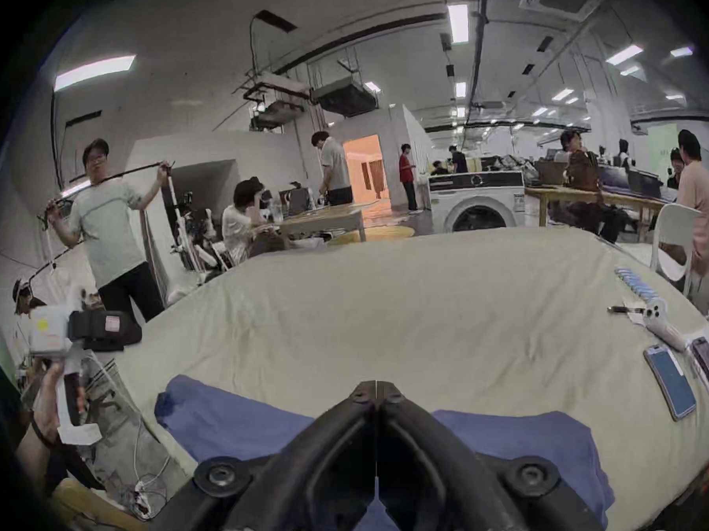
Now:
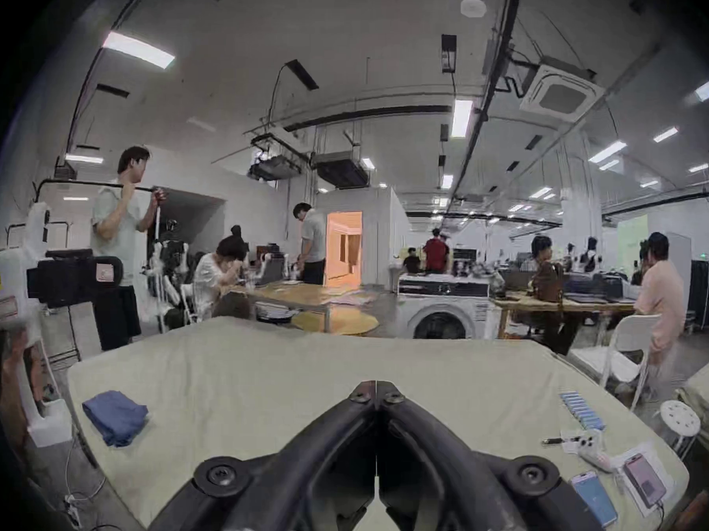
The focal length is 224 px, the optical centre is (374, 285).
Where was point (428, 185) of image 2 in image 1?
[441, 98]
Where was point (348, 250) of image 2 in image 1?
[372, 178]
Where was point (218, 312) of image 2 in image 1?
[252, 252]
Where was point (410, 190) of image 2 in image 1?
[423, 106]
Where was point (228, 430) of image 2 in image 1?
[268, 337]
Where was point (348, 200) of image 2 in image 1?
[360, 126]
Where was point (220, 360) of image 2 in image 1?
[259, 285]
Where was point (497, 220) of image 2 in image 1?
[521, 125]
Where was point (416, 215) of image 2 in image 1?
[436, 130]
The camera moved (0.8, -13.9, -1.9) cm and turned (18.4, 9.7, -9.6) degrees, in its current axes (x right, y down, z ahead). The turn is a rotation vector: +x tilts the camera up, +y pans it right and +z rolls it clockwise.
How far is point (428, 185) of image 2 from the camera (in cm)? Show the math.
Same point in image 1: (441, 98)
Lens distortion: too large to triangulate
Estimated depth ≈ 781.4 cm
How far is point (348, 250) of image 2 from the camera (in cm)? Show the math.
Same point in image 1: (372, 178)
Lens distortion: too large to triangulate
Estimated depth ≈ 670.5 cm
